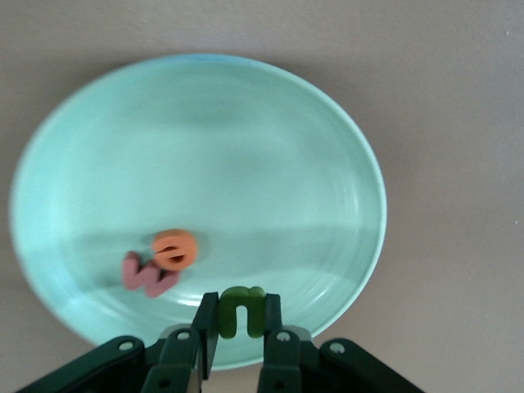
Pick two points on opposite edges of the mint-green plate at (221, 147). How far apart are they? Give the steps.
Actual size ≈ 19.0 cm
Edges: (12, 208), (383, 187)
Size in the image = √((383 - 12)² + (208 - 187)²) = 372 px
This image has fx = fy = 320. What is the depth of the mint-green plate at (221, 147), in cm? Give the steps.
Depth = focal length · actual size / size in the image = 320 · 19.0 / 372 = 16.3 cm
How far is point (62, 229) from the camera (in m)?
0.174
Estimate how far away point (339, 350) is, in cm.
10.7
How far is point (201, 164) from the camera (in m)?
0.178
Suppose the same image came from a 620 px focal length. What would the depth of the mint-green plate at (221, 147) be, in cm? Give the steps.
Depth = focal length · actual size / size in the image = 620 · 19.0 / 372 = 31.7 cm
